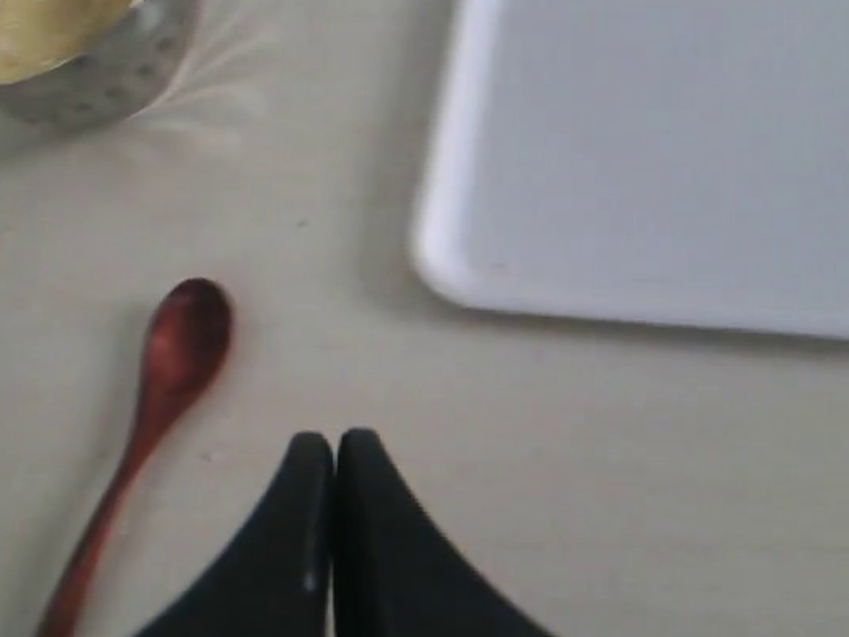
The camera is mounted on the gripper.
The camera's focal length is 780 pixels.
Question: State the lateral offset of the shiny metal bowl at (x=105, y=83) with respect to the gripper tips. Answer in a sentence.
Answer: The lateral move that lines the hand up with the shiny metal bowl at (x=105, y=83) is 10.5 centimetres to the left.

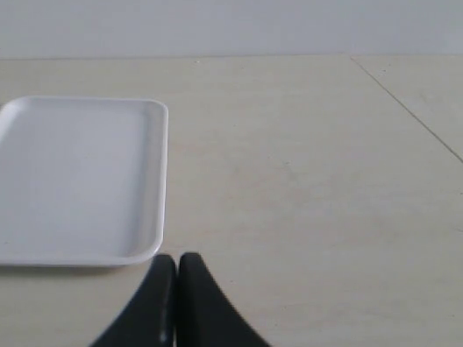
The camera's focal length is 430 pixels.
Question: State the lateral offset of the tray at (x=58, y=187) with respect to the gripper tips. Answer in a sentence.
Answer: The lateral move that lines the hand up with the tray at (x=58, y=187) is 11.2 centimetres to the left.

